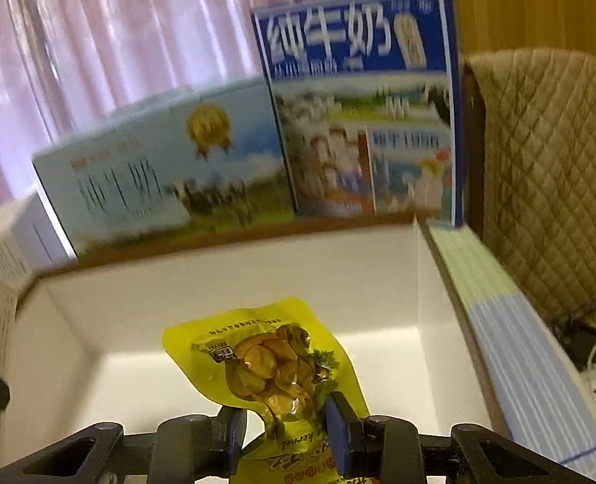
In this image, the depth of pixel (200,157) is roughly 43.2 cm.
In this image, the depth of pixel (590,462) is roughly 19.9 cm.
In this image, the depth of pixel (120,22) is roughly 112.1 cm.
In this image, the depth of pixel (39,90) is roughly 115.2 cm.
